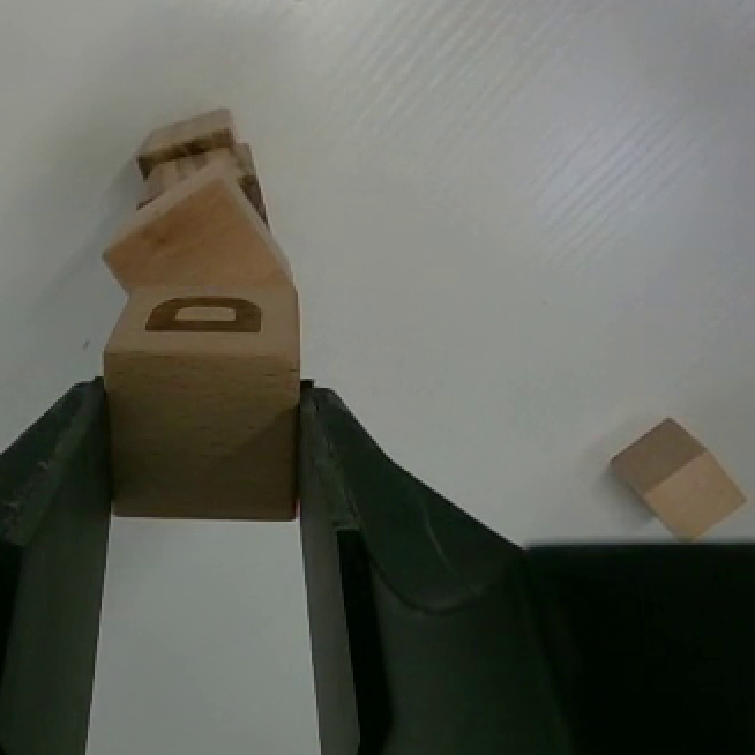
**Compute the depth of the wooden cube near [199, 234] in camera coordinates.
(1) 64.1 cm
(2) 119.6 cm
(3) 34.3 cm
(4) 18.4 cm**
(4) 18.4 cm

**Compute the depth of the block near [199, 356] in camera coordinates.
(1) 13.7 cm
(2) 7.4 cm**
(1) 13.7 cm

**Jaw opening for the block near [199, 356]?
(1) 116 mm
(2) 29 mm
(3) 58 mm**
(2) 29 mm

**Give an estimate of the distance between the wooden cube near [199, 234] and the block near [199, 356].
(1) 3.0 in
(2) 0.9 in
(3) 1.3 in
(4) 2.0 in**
(4) 2.0 in

